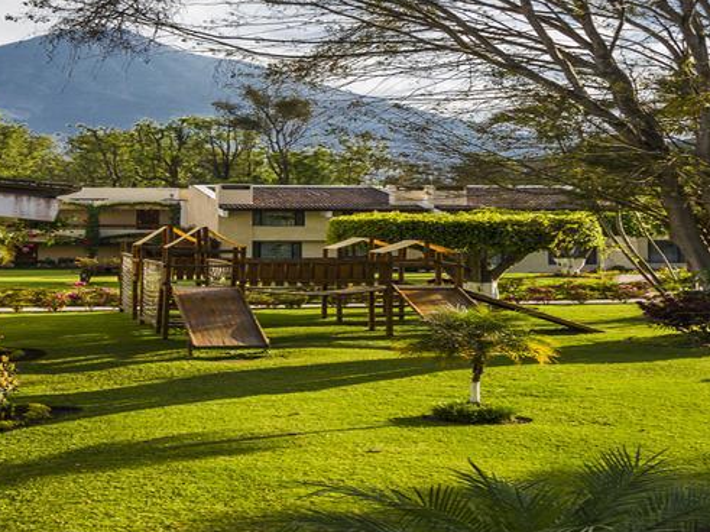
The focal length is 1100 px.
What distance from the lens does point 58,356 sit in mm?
18581

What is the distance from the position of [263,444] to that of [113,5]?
4586 millimetres

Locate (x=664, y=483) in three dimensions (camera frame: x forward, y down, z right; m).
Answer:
(5.45, 1.01, 1.45)

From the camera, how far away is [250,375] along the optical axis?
656 inches

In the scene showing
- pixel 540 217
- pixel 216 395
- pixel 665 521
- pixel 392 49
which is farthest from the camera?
pixel 540 217

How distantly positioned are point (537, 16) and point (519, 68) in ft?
1.69

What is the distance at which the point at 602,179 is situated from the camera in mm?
10757

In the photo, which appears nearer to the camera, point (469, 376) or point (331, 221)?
point (469, 376)

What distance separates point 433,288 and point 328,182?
128 ft

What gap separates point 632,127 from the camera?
1008 centimetres

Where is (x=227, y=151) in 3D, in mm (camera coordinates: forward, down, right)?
(63740, -6692, -7425)

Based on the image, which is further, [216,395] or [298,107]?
[216,395]

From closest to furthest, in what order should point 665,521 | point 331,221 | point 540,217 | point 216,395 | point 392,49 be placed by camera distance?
point 665,521
point 392,49
point 216,395
point 540,217
point 331,221

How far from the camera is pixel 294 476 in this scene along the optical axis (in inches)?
385

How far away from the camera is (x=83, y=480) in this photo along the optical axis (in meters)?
9.44

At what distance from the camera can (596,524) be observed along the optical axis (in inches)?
184

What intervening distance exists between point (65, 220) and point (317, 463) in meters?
44.2

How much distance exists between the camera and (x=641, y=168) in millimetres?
10476

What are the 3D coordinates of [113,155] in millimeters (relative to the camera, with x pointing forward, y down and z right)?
(64009, -6487, -14229)

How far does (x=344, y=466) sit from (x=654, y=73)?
4693 mm

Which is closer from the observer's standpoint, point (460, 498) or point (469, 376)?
point (460, 498)

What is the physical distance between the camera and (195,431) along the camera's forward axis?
39.1 ft

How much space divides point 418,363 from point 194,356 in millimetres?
3770
